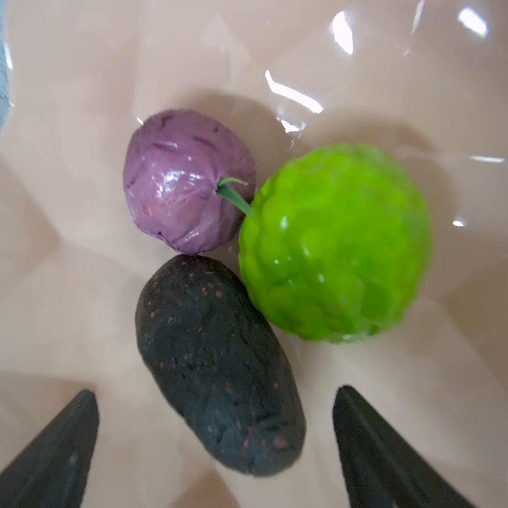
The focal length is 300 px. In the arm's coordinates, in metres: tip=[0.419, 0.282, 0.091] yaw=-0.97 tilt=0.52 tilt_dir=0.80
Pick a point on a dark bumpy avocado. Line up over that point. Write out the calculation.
Dark bumpy avocado: at (213, 355)
Where the gripper would land: (214, 383)
Error right in the picture: about -0.001 m
Error up in the picture: about 0.009 m
Picture right, in the arm's axes = (cos(yaw), sin(yaw)) = (cos(-0.97), sin(-0.97)) = (0.565, -0.825)
Picture up, in the arm's axes = (-sin(yaw), cos(yaw)) = (0.825, 0.565)
Move = error right * picture right + error up * picture up = -0.001 * (0.565, -0.825) + 0.009 * (0.825, 0.565) = (0.007, 0.006) m
New position = tip + move = (0.419, 0.282) + (0.007, 0.006) = (0.426, 0.288) m
Distance to move = sqrt(0.007^2 + 0.006^2) = 0.009 m
Lined up to begin with (within 0.02 m)? 0.009 < 0.02, so yes
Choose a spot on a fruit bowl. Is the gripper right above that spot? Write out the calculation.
Fruit bowl: at (315, 58)
Where the gripper would land: (214, 383)
Error right in the picture: about 0.041 m
Error up in the picture: about 0.121 m
Picture right, in the arm's axes = (cos(yaw), sin(yaw)) = (cos(-0.97), sin(-0.97)) = (0.565, -0.825)
Picture up, in the arm's axes = (-sin(yaw), cos(yaw)) = (0.825, 0.565)
Move = error right * picture right + error up * picture up = 0.041 * (0.565, -0.825) + 0.121 * (0.825, 0.565) = (0.123, 0.035) m
New position = tip + move = (0.419, 0.282) + (0.123, 0.035) = (0.542, 0.317) m
Distance to move = sqrt(0.123^2 + 0.035^2) = 0.128 m
Lined up (within 0.02 m)? 0.128 >= 0.02, so no
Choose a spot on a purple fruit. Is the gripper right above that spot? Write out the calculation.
Purple fruit: at (186, 152)
Where the gripper would land: (214, 383)
Error right in the picture: about -0.009 m
Error up in the picture: about 0.077 m
Picture right, in the arm's axes = (cos(yaw), sin(yaw)) = (cos(-0.97), sin(-0.97)) = (0.565, -0.825)
Picture up, in the arm's axes = (-sin(yaw), cos(yaw)) = (0.825, 0.565)
Move = error right * picture right + error up * picture up = -0.009 * (0.565, -0.825) + 0.077 * (0.825, 0.565) = (0.058, 0.051) m
New position = tip + move = (0.419, 0.282) + (0.058, 0.051) = (0.477, 0.333) m
Distance to move = sqrt(0.058^2 + 0.051^2) = 0.077 m
Lined up (within 0.02 m)? 0.077 >= 0.02, so no
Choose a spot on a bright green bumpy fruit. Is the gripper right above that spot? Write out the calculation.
Bright green bumpy fruit: at (336, 234)
Where the gripper would land: (214, 383)
Error right in the picture: about 0.038 m
Error up in the picture: about 0.049 m
Picture right, in the arm's axes = (cos(yaw), sin(yaw)) = (cos(-0.97), sin(-0.97)) = (0.565, -0.825)
Picture up, in the arm's axes = (-sin(yaw), cos(yaw)) = (0.825, 0.565)
Move = error right * picture right + error up * picture up = 0.038 * (0.565, -0.825) + 0.049 * (0.825, 0.565) = (0.062, -0.004) m
New position = tip + move = (0.419, 0.282) + (0.062, -0.004) = (0.481, 0.278) m
Distance to move = sqrt(0.062^2 + (-0.004)^2) = 0.062 m
Lined up (within 0.02 m)? 0.062 >= 0.02, so no
